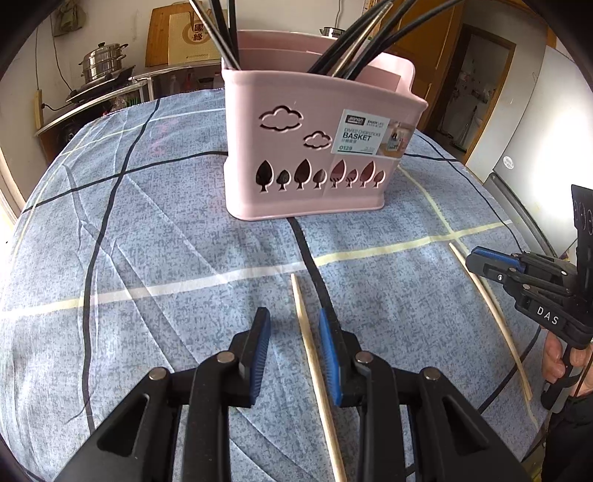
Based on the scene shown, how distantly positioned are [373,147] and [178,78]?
1384 mm

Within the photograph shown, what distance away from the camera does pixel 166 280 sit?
0.129 meters

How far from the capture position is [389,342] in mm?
127

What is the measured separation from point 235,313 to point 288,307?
1.24 inches

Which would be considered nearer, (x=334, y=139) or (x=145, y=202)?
(x=334, y=139)

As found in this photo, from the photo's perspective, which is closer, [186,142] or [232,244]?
[232,244]

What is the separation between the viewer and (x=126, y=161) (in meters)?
0.201

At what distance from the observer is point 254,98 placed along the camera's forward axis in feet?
0.330

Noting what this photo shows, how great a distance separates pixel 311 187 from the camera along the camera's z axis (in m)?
0.167

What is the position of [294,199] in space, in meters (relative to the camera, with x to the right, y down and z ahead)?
(0.001, -0.043, 0.172)

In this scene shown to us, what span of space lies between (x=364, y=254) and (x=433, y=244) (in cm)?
7.9

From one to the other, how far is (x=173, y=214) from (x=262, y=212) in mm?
73

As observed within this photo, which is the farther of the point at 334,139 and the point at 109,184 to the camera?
the point at 109,184

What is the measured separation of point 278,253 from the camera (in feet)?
0.507

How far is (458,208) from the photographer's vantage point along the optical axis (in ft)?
0.746

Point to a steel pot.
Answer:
(101, 61)

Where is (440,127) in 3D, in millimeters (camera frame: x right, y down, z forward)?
(2136, -1848, 2404)

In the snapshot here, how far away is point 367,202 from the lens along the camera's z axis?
0.195 meters
